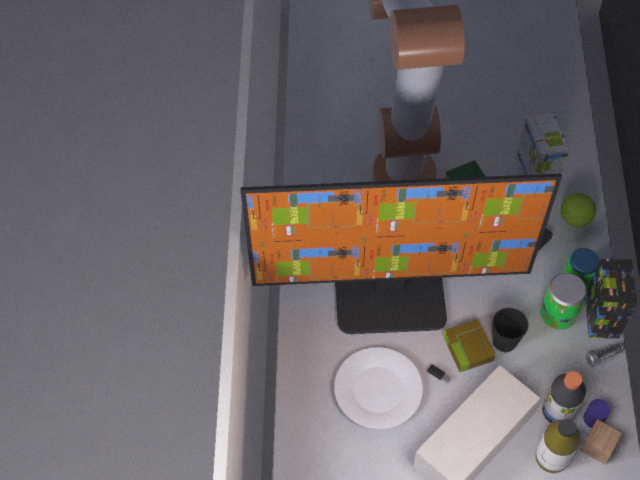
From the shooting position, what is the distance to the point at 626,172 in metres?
3.179

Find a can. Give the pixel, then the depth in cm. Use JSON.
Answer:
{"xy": [563, 301], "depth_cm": 211.3}

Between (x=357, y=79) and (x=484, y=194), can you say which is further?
(x=357, y=79)

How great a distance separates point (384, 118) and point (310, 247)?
1.077ft

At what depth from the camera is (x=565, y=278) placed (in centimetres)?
213.9

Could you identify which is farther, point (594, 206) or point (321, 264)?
point (594, 206)

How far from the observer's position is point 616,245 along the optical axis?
3.090m

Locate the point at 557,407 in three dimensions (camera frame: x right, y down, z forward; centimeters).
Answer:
(43.9, 31.0, 203.6)

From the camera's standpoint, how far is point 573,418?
6.881 feet

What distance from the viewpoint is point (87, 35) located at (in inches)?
137.66

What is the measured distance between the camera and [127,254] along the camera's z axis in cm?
308.3

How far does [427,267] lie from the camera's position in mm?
2144

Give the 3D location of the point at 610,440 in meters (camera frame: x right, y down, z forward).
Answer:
(0.536, 0.370, 2.030)

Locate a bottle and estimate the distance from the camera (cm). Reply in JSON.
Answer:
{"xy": [557, 445], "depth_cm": 195.5}

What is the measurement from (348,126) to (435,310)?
19.59 inches

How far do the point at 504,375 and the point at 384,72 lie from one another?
2.711 ft

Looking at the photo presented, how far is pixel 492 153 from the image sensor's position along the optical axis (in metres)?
2.426

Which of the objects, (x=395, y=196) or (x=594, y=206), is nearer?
(x=395, y=196)

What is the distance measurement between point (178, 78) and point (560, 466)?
1.878 meters
